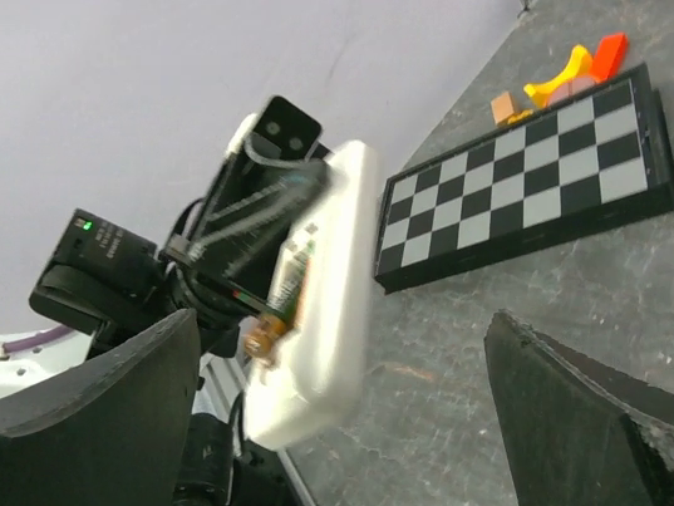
Does the surface at [604, 394] lie beyond 15cm of the camera? (yes/no)
=> no
Does the surface at [237, 155] lie beyond 40cm of the camera? (yes/no)
=> no
Does the surface at [629, 212] lie beyond 80cm of the camera? (yes/no)
=> no
Does the surface at [662, 70] lie beyond 120cm of the camera? (yes/no)
=> no
Does the surface at [585, 37] lie beyond 140cm of the camera? (yes/no)
=> no
Does the surface at [290, 225] lie beyond 11cm of the camera? (yes/no)
=> yes
the camera and the surface at [264, 501] more than 110cm apart? (yes/no)
=> no
